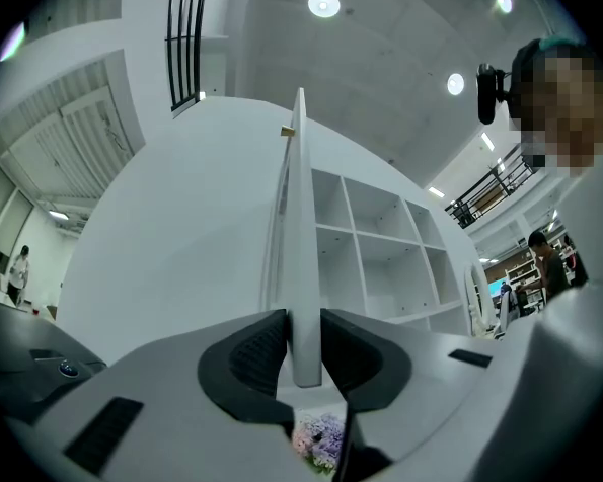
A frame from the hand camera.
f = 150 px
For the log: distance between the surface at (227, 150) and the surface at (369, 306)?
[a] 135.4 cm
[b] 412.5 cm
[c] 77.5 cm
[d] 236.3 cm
[a]

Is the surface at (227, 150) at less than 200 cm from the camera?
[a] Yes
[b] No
[a]

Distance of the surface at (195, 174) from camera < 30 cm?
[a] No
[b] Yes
[a]

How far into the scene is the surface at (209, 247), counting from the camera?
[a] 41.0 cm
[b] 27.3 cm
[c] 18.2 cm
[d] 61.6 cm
[d]

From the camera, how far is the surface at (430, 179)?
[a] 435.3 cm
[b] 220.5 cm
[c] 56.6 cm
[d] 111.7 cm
[a]

